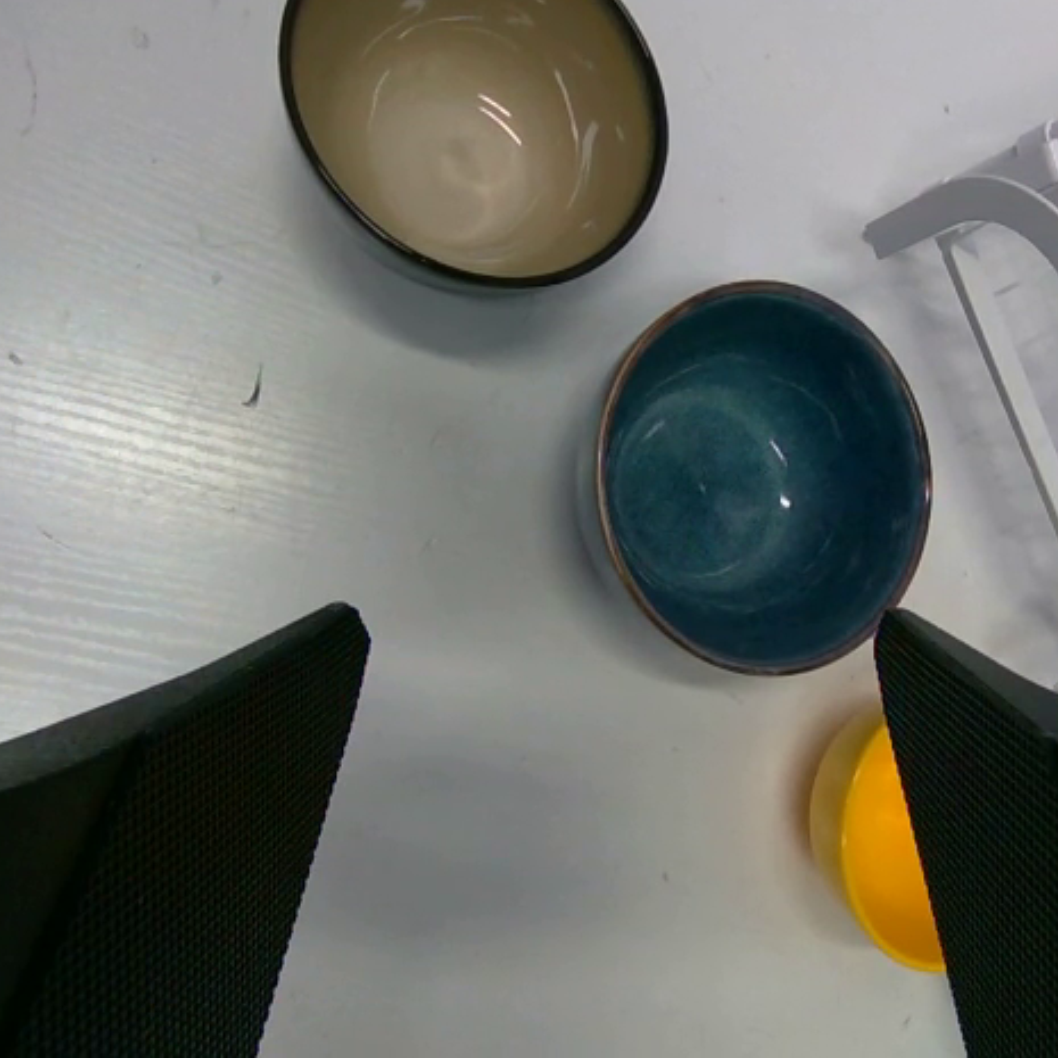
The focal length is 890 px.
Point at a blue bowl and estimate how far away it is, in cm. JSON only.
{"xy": [763, 483], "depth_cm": 38.0}
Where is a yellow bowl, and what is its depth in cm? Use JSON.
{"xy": [874, 858], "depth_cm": 38.0}
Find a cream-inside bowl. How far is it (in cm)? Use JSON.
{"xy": [476, 108], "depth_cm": 32.8}
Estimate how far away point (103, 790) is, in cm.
8.0
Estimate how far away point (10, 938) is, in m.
0.069
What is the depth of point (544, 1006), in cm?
33.4
